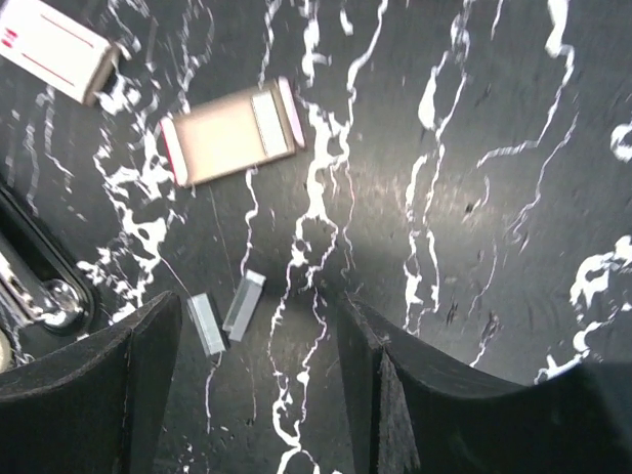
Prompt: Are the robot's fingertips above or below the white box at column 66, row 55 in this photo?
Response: Below.

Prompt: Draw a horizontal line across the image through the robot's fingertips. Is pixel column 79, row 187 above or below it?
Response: Above.

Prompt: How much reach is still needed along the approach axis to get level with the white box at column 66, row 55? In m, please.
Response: 0.171 m.

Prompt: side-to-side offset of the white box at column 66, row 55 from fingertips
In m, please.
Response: Left by 0.114 m.

